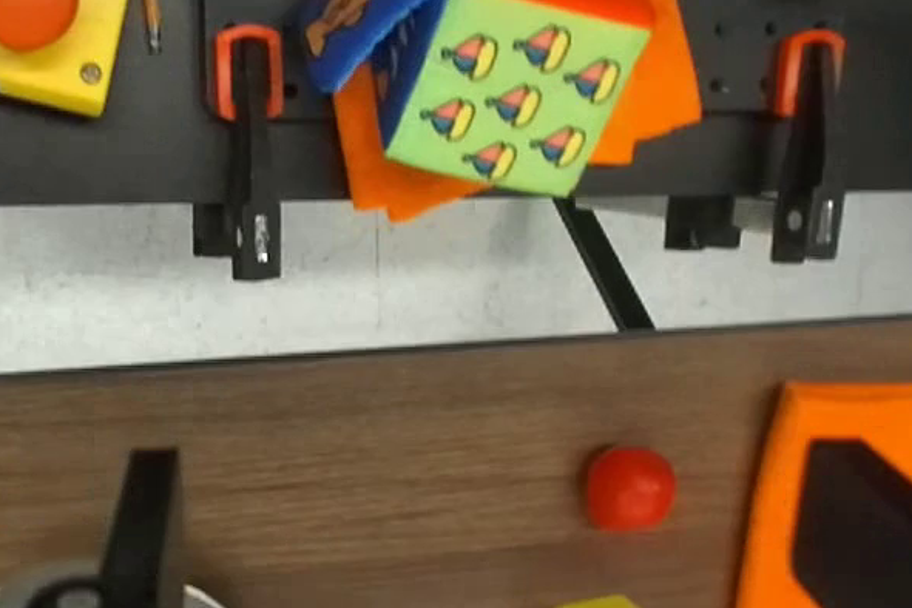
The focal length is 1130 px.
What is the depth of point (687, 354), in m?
0.588
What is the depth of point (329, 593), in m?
0.577
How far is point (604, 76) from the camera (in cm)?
34.9
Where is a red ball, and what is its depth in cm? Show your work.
Position in the image: (631, 477)
Edge pixels: (585, 489), (675, 489)
Span in pixels = 675 - 585 = 90 px
Physical span ~ 4.3 cm
Distance = focal length * physical span / span in pixels = 1130 * 4.3 / 90 = 54.0 cm
